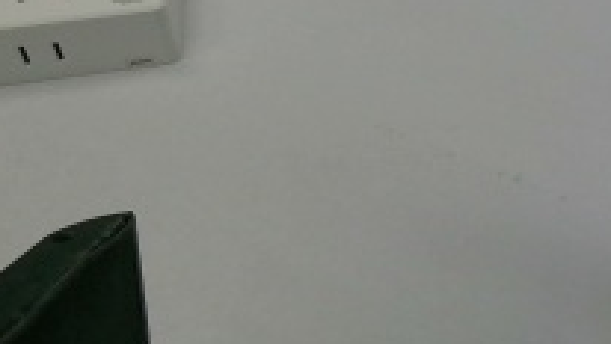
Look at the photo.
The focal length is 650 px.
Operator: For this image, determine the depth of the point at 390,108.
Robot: 22.9 cm
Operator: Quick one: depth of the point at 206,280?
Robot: 18.0 cm
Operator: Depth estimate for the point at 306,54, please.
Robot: 26.0 cm
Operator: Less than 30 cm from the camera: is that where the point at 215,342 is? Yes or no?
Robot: yes
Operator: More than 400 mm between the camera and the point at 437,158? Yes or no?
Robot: no
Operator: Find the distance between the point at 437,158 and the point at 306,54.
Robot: 7.9 cm
